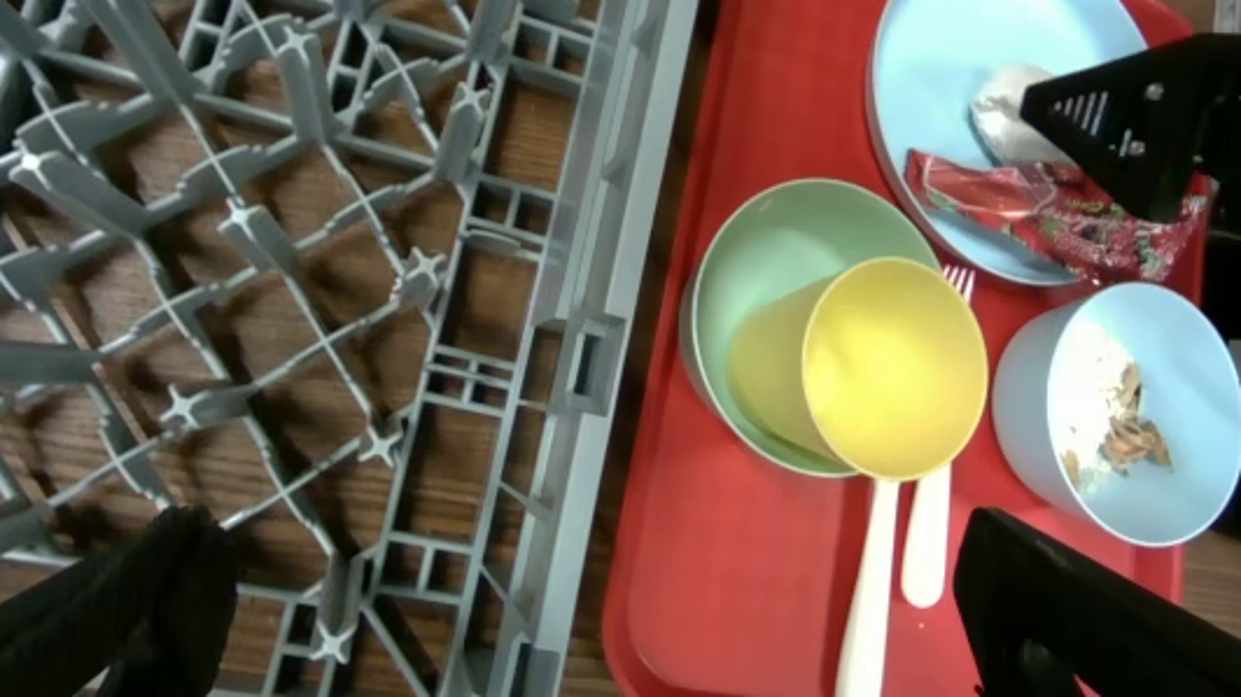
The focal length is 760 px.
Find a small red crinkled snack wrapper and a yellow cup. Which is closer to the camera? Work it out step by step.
Small red crinkled snack wrapper: pixel (1039, 203), depth ≈ 36.5 cm
Yellow cup: pixel (857, 355), depth ≈ 32.1 cm
Depths: 32.1 < 36.5
Closer to the camera: yellow cup
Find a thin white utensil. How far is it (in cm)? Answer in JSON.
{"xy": [924, 560], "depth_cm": 34.6}
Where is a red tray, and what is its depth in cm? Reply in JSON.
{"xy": [742, 532], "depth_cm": 33.3}
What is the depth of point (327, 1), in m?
0.30
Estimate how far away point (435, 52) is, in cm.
31.2
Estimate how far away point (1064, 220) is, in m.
0.36
